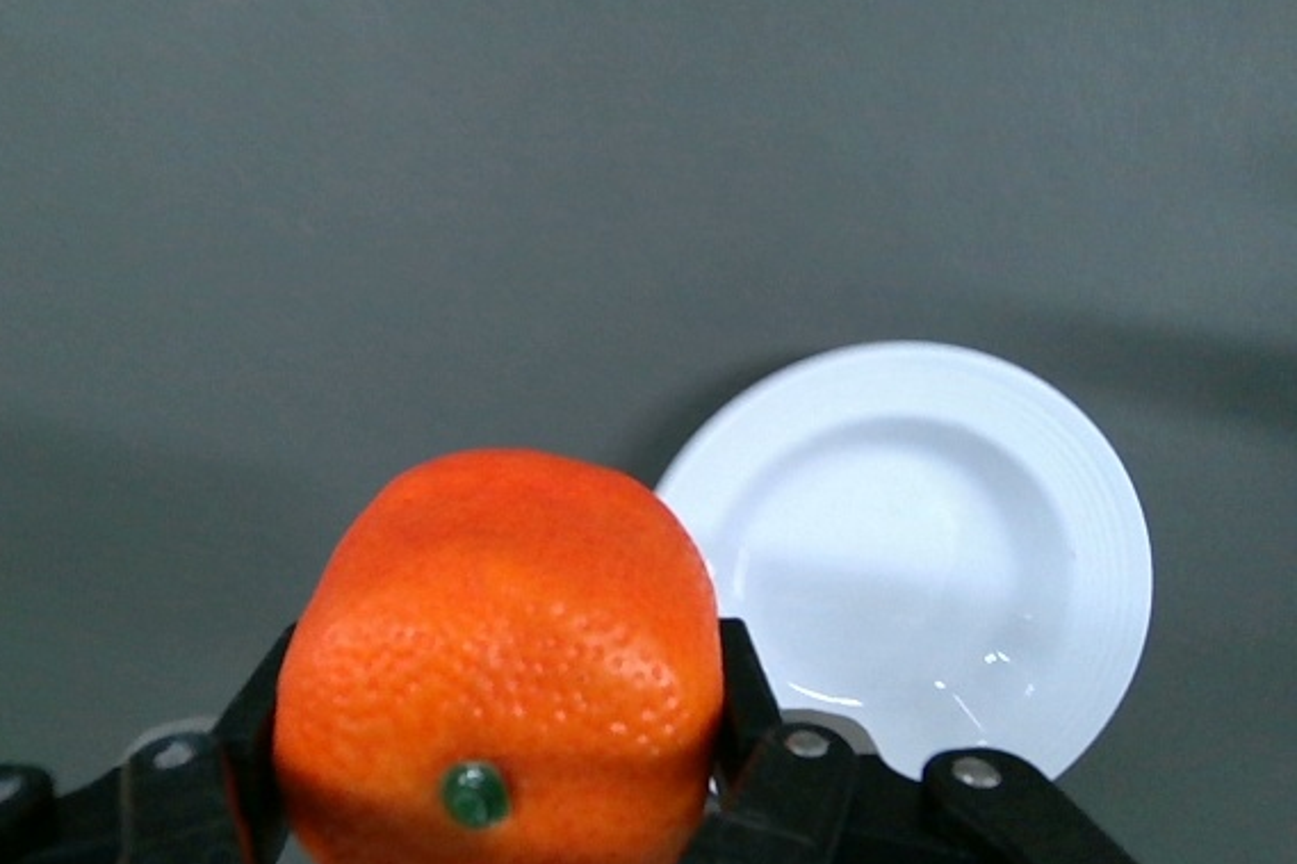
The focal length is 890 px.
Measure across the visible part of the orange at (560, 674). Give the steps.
Actual span ≈ 5.9 cm
Endpoints: (281, 674), (719, 674)
Apparent span = 719 − 281 = 438 px
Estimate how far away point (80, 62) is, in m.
0.36
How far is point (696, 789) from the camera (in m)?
0.12
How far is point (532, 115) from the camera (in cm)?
36.9
